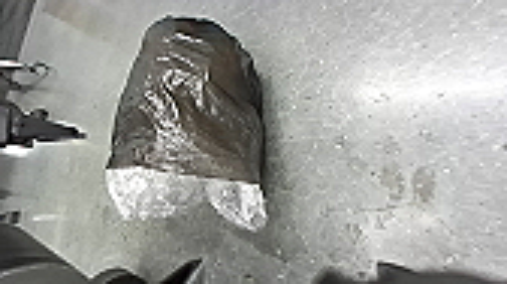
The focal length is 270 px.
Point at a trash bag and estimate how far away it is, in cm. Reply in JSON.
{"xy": [185, 161], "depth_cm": 38.5}
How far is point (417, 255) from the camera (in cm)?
35.3
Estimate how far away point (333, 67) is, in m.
0.482
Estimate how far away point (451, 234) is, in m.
0.337
